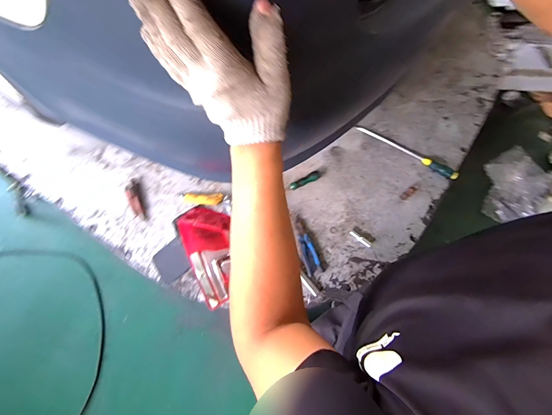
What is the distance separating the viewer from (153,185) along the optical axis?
3.363 ft

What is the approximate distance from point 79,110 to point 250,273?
1.712 ft

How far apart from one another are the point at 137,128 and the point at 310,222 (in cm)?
61.7

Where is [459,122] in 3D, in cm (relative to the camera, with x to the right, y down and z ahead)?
(73.4, -34.0, 118.8)

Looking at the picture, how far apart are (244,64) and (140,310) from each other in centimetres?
156.0

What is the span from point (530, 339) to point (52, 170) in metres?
1.256

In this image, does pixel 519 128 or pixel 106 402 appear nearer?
pixel 106 402

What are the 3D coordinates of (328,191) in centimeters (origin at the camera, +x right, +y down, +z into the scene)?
(18.4, -5.5, 104.7)

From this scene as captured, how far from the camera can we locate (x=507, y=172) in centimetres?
167.7

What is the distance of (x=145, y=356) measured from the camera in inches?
58.39

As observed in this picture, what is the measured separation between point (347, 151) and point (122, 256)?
2.820 ft

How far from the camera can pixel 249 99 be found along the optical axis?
29.4 centimetres

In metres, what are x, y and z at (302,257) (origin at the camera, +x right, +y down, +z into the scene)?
(0.086, 0.161, 0.964)

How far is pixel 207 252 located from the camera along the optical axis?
2.810ft

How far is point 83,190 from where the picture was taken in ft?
3.287

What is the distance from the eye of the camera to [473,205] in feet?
5.238

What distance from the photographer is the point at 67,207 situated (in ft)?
3.206

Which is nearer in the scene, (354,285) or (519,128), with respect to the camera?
(354,285)

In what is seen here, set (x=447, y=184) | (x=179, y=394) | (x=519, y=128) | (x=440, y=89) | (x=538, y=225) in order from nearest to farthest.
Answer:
(x=538, y=225) → (x=447, y=184) → (x=440, y=89) → (x=179, y=394) → (x=519, y=128)

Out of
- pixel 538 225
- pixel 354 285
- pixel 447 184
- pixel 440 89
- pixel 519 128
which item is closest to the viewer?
pixel 538 225

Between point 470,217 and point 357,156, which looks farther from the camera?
point 470,217

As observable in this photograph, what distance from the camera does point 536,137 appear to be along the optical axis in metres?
1.759

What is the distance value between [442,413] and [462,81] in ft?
4.685
